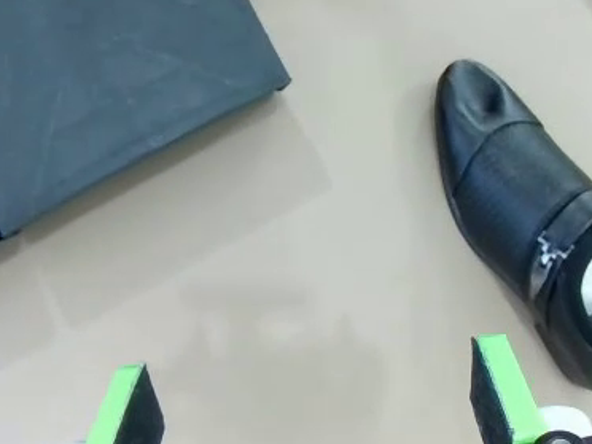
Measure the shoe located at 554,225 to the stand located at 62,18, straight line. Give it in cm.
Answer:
34.6 cm
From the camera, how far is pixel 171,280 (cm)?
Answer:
40.2 cm
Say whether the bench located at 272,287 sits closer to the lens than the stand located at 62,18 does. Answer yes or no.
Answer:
no
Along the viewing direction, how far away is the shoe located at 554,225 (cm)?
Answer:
34.6 cm
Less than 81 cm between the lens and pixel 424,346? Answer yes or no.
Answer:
yes
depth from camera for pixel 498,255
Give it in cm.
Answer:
38.3 cm
